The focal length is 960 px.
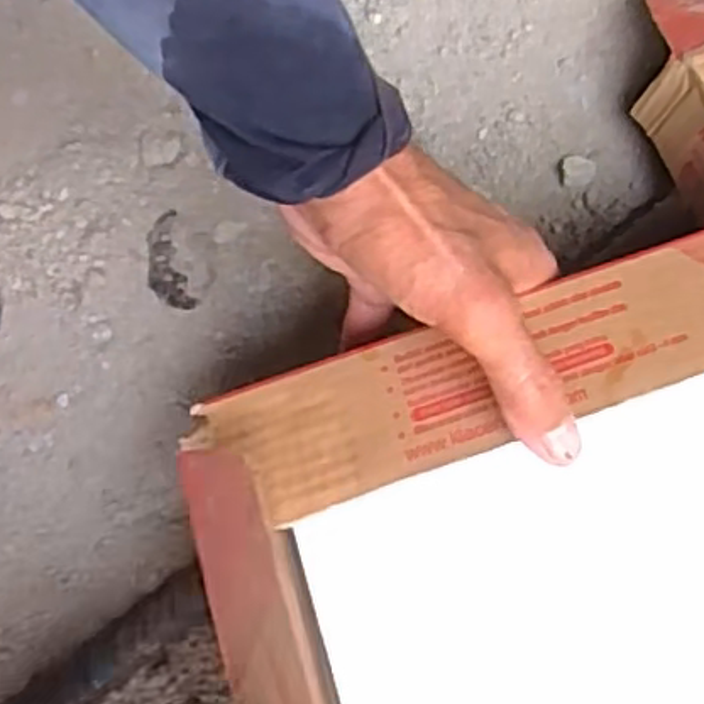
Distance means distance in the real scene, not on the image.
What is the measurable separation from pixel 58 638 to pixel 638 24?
1.472ft

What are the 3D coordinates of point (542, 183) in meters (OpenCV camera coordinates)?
(0.107, -0.095, 0.525)

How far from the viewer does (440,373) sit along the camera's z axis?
0.370 meters

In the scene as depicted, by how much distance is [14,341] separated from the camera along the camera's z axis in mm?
541

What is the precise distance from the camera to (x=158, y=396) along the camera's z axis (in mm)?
521

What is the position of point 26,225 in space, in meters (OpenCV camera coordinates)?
(-0.173, -0.071, 0.560)

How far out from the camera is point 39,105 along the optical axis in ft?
1.910

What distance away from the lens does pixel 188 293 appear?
0.533 meters

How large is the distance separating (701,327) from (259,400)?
172mm

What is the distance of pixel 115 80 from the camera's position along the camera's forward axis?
1.895 ft

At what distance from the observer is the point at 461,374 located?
0.366m

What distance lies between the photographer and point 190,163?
1.824 feet

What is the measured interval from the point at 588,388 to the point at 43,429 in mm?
300

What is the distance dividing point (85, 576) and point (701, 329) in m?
0.323

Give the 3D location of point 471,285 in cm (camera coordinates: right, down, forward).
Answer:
(4.0, -2.3, 31.8)

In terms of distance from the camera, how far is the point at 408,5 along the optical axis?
0.564 meters

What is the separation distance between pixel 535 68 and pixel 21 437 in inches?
13.41

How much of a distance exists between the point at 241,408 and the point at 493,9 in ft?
1.017
